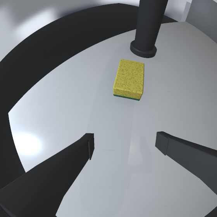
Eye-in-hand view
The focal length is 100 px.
> The sponge at (x=129, y=79) — depth?
roughly 7.7 inches
> What's the camera's distance to the surface at (x=116, y=152)?
roughly 6.8 inches
> What's the depth to the surface at (x=77, y=71)?
roughly 10.1 inches
> Okay, the surface at (x=82, y=178) versus the surface at (x=193, y=57): which one's closer to the camera?
the surface at (x=82, y=178)
